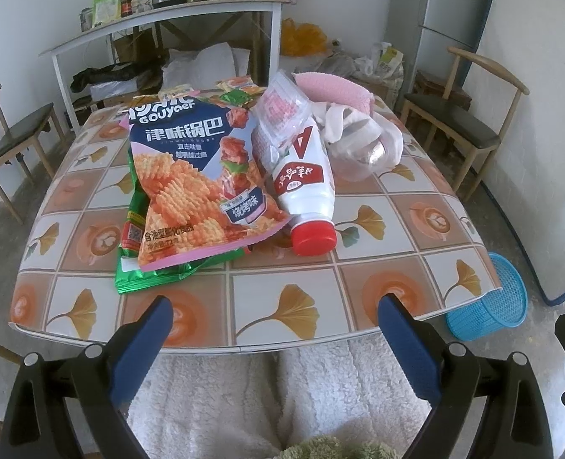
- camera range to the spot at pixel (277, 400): 22.2 cm
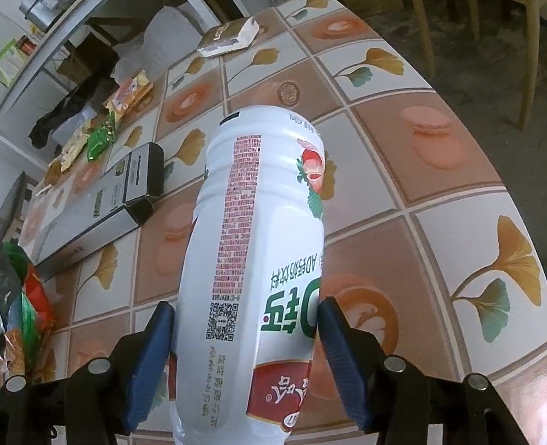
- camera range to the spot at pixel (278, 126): 13.7 cm
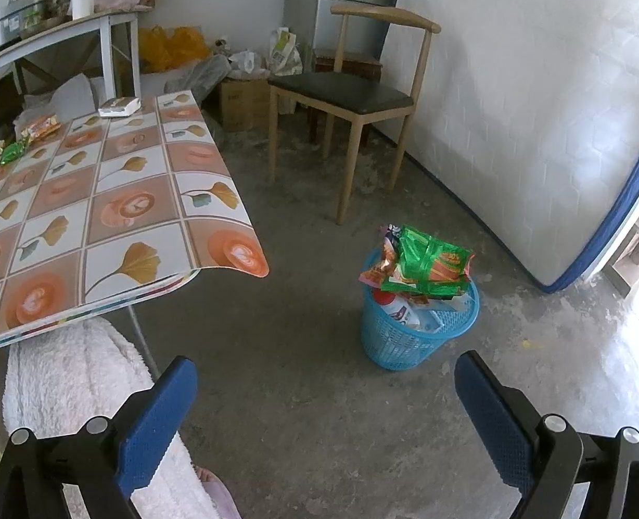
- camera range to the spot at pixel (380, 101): 87.6 cm
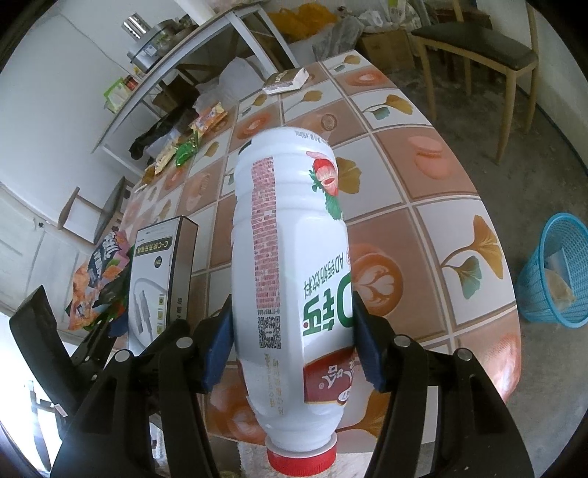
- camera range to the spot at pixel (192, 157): 40.7 cm
